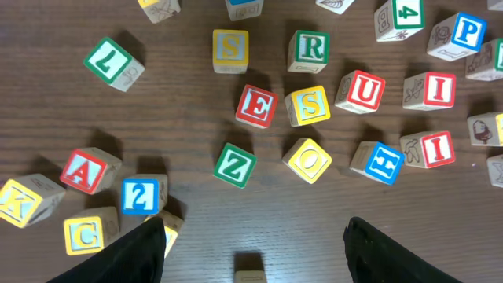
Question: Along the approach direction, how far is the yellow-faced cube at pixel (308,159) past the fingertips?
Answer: 12.3 cm

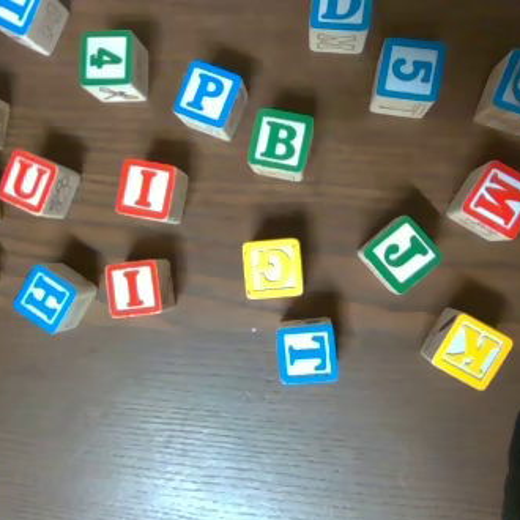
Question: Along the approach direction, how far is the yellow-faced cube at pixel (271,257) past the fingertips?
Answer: 17.9 cm

